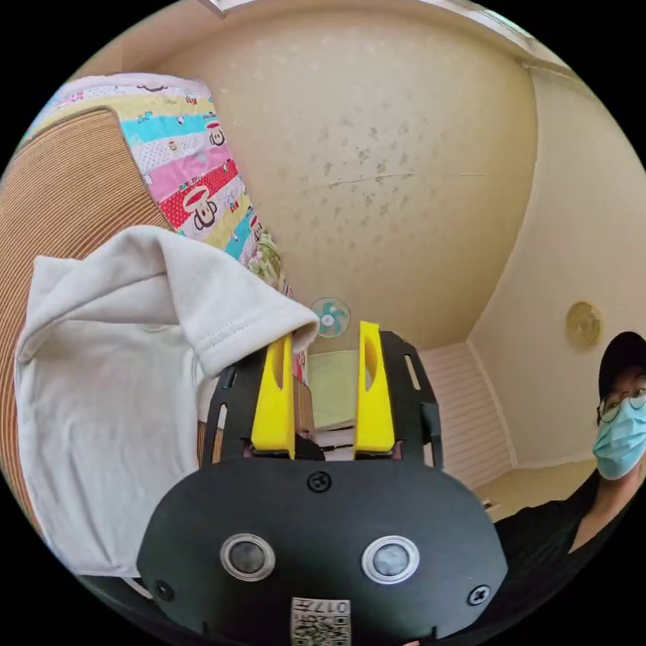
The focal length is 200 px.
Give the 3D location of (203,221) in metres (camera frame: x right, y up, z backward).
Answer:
(-0.485, 0.412, -0.662)

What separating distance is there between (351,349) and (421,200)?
6.050 ft

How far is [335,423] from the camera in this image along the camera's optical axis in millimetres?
1981

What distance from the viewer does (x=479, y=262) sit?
5.331ft

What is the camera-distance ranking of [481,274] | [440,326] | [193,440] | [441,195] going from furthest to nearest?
1. [440,326]
2. [481,274]
3. [441,195]
4. [193,440]

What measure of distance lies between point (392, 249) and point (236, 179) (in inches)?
49.36

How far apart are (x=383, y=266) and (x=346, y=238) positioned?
0.438 m

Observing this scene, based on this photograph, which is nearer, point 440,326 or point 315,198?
point 315,198

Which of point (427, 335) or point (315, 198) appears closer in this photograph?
point (315, 198)

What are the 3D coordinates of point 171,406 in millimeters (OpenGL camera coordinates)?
(-379, -204, -386)

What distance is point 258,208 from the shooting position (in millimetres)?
1171

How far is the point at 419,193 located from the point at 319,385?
83.99 inches

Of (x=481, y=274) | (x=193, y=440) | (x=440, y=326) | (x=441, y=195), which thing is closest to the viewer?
(x=193, y=440)

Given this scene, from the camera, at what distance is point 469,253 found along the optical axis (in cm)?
154.3

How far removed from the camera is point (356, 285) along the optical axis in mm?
1785

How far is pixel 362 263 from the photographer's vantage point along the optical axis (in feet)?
5.271

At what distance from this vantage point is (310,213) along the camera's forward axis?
4.097 ft

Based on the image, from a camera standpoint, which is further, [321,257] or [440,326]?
[440,326]

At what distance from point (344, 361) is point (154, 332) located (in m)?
2.220

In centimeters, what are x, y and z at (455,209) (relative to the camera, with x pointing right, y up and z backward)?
(105.4, 92.0, -122.4)

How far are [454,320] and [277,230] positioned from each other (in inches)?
95.27

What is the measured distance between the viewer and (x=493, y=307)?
207.1cm

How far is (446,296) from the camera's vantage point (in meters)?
1.971
